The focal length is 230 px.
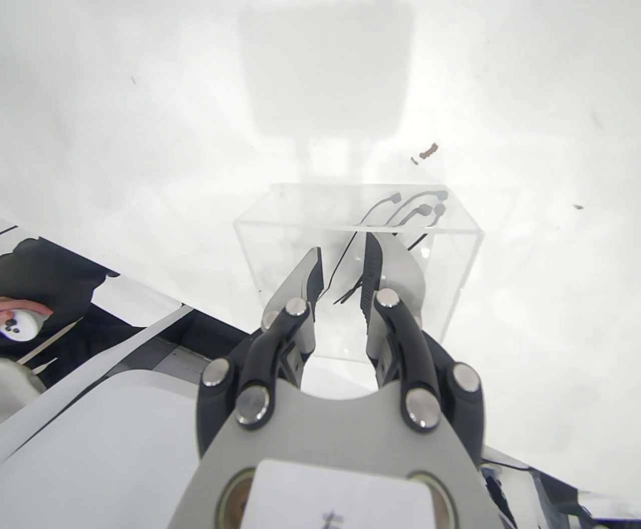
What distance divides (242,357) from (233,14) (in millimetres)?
129

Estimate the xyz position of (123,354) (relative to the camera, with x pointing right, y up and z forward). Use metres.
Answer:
(-0.273, -0.135, 0.282)

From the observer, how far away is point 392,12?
7.9 cm

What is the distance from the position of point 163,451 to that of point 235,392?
22.1 cm

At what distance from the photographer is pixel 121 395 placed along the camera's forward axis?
204 millimetres

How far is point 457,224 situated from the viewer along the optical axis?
11.9 cm

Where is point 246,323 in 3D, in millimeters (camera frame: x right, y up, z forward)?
(-85, -70, 202)

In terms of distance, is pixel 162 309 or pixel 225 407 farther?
pixel 162 309

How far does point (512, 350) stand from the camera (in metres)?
0.170

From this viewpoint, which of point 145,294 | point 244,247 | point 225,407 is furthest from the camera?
point 145,294

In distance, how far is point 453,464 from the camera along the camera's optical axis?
4.9cm

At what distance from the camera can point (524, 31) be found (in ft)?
0.253

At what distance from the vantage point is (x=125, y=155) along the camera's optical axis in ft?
0.416

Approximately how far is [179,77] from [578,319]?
0.856ft

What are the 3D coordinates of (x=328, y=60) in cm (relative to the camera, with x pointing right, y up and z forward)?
(-0.4, 7.5, 9.0)

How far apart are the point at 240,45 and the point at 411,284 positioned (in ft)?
0.397

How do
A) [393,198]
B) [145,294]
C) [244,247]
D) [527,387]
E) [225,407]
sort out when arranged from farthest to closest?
1. [145,294]
2. [527,387]
3. [244,247]
4. [393,198]
5. [225,407]

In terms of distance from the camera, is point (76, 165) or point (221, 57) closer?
point (221, 57)

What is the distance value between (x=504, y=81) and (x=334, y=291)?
14.0 centimetres

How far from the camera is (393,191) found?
115 mm

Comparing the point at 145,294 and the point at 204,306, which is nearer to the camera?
the point at 204,306

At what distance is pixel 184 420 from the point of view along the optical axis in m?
0.215

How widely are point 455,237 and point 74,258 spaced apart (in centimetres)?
75.4
